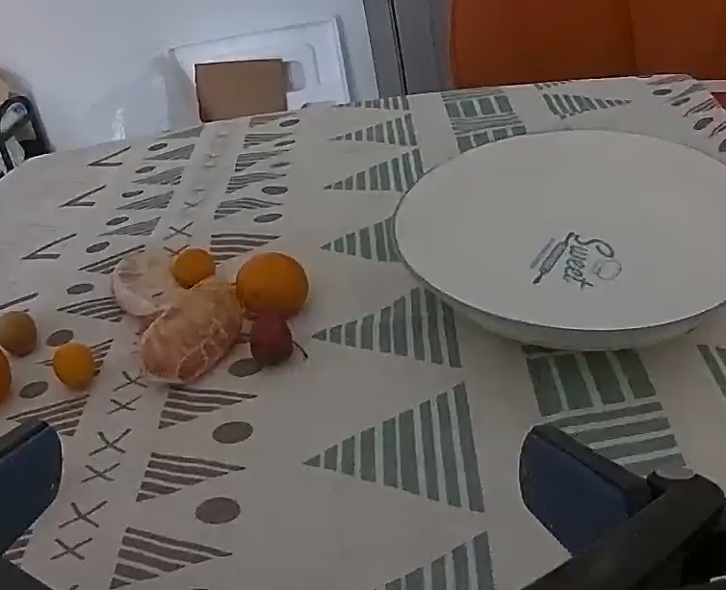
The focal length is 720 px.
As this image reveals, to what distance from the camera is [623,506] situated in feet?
0.313

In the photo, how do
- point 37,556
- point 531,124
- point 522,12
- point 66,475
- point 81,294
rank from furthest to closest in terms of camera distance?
point 522,12, point 531,124, point 81,294, point 66,475, point 37,556

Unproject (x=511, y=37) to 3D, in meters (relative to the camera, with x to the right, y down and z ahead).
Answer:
(0.175, -0.291, 0.774)

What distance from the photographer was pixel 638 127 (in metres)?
0.513

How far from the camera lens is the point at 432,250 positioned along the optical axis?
38.2cm

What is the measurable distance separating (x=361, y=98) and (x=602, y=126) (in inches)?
54.37

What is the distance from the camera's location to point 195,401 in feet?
1.134

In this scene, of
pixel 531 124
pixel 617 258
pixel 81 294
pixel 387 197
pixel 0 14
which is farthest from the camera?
pixel 0 14

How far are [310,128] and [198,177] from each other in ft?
0.355

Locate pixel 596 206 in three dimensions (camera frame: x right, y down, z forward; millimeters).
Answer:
(141, -52, 415)

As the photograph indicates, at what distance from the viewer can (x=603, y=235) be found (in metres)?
0.400

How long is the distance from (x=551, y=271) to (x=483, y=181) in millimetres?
79

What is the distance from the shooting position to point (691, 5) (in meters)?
0.771

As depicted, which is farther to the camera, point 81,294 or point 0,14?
point 0,14

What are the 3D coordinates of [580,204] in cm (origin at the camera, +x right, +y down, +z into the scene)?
(13.1, -5.3, 41.8)

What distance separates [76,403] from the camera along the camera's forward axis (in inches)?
14.02

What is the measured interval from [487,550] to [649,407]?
100 mm

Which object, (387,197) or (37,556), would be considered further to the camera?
(387,197)

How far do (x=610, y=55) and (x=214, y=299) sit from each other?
2.147 feet

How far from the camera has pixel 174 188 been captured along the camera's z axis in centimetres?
55.6

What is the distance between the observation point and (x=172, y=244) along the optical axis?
1.530 feet

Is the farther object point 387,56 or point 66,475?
point 387,56

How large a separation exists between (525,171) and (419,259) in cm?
11.6
